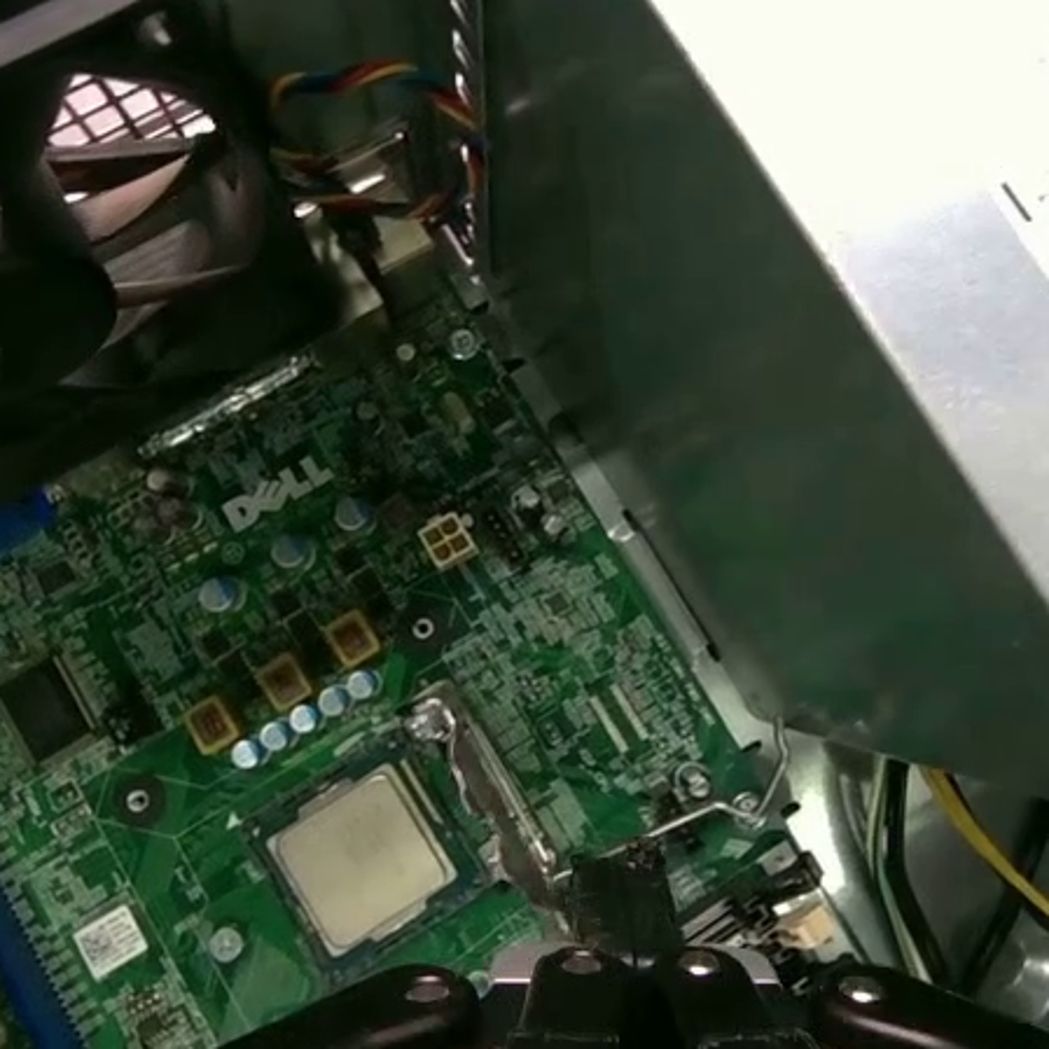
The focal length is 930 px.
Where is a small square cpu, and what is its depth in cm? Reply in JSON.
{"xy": [363, 863], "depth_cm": 20.5}
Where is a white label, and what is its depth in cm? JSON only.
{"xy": [108, 942], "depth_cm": 20.4}
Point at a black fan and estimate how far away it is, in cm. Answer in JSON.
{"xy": [10, 325], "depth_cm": 12.4}
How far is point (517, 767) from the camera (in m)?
0.216
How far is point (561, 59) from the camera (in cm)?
11.9
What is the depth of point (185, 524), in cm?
21.5
